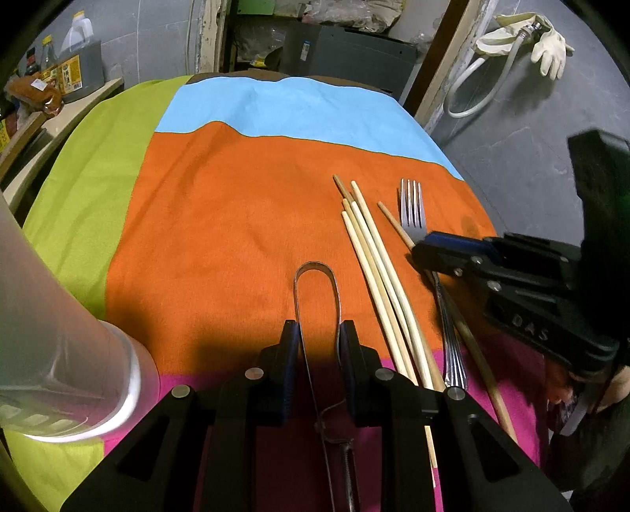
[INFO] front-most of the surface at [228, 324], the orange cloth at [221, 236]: The surface at [228, 324]
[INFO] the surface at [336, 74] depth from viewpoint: 0.767 m
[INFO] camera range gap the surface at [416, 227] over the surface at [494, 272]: 0.079 m
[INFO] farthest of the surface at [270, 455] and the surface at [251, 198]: The surface at [251, 198]
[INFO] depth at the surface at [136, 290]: 0.109 m
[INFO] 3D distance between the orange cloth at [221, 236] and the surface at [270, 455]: 0.123 m
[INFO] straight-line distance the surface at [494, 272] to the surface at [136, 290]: 0.195 m
